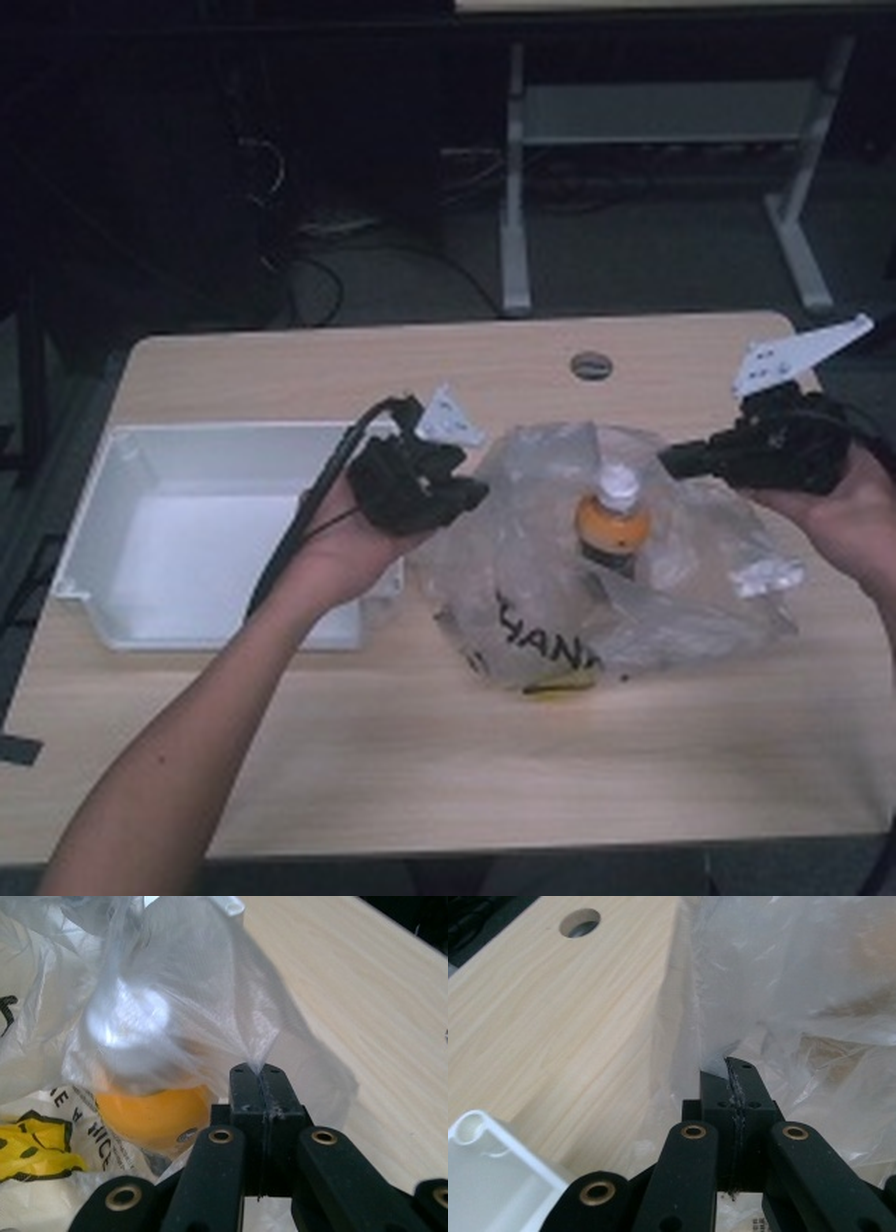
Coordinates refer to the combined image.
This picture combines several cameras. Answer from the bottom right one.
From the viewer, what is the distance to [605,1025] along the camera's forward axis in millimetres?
288

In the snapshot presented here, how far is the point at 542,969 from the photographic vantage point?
1.111 feet

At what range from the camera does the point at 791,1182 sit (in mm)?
60

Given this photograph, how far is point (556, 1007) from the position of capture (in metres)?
0.310

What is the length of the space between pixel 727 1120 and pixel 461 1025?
33.4 cm

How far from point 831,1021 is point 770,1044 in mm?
45

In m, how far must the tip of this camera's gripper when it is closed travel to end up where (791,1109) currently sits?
0.081

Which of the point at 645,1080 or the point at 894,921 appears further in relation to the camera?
the point at 645,1080

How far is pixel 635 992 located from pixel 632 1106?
11.7cm

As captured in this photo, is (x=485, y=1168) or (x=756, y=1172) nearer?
(x=756, y=1172)

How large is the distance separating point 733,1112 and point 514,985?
32.7 cm

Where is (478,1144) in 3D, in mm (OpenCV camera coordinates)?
(-105, 44, 174)

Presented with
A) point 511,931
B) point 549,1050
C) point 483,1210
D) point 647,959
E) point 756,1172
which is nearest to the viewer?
point 756,1172

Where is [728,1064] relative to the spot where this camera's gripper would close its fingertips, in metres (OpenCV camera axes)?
(0.005, -0.007, 0.017)

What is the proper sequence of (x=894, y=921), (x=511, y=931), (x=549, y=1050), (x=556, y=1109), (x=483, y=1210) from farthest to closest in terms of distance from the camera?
(x=511, y=931), (x=549, y=1050), (x=556, y=1109), (x=483, y=1210), (x=894, y=921)

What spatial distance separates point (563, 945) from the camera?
0.350 m

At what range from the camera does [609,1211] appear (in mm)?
55

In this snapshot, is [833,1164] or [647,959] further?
[647,959]

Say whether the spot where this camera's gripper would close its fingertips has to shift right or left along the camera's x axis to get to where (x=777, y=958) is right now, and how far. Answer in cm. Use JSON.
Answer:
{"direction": "right", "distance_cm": 4.4}

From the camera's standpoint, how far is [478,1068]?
293 millimetres

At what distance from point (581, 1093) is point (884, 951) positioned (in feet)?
0.790

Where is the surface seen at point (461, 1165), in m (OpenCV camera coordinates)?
(-0.119, 0.058, 0.183)

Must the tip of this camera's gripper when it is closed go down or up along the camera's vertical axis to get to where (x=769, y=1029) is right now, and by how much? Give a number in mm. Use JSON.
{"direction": "up", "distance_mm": 28}

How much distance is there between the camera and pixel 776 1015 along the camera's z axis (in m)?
0.182

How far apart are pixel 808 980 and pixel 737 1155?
0.468ft

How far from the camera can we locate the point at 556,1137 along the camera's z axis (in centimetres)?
24.7

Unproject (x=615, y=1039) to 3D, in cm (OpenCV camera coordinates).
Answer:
(-5.0, -2.2, 27.8)
